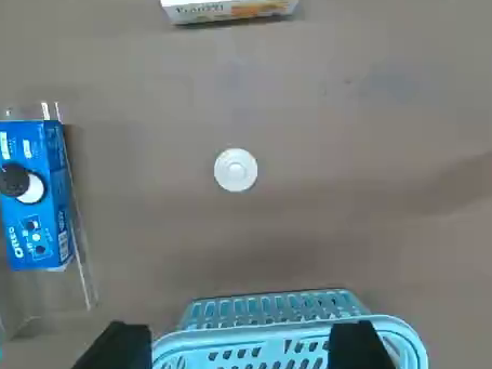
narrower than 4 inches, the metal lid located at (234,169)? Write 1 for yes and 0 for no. 1
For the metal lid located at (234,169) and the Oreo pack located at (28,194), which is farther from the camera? The metal lid.
